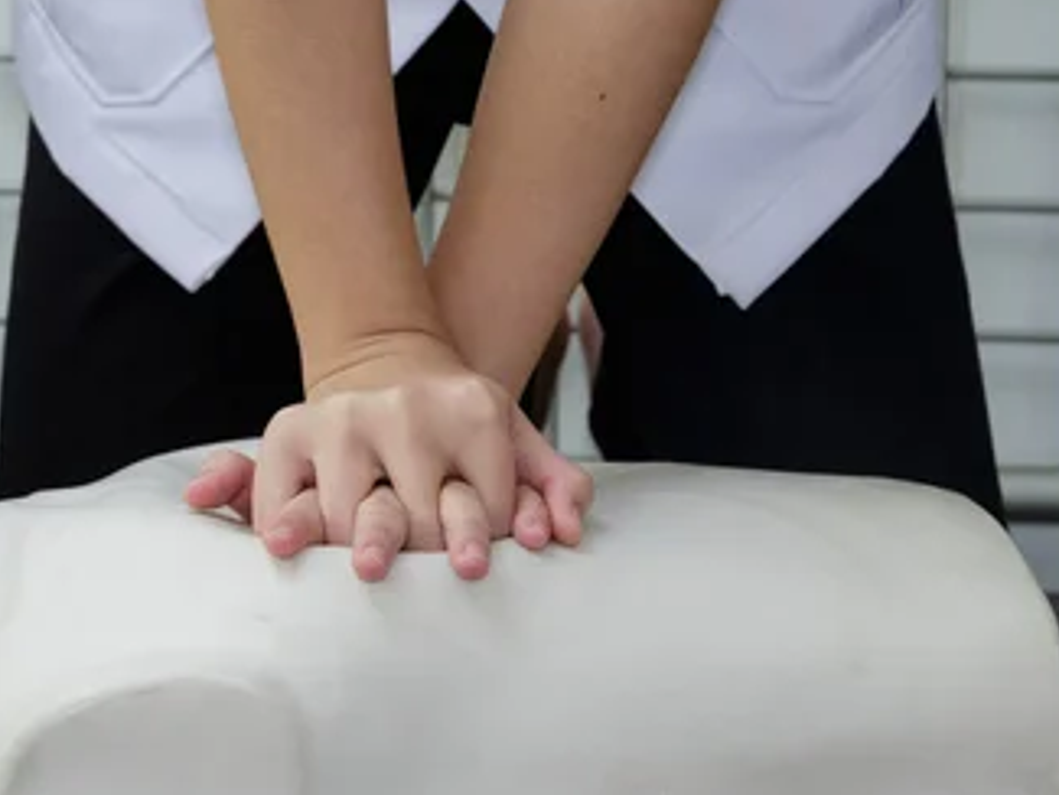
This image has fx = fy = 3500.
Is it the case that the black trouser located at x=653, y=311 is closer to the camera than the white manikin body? No.
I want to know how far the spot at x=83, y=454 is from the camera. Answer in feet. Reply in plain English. 5.5 feet.
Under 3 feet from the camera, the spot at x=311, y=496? No.
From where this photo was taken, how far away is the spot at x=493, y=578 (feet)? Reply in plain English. That's 3.9 feet.
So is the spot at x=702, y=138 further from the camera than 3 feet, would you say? Yes.
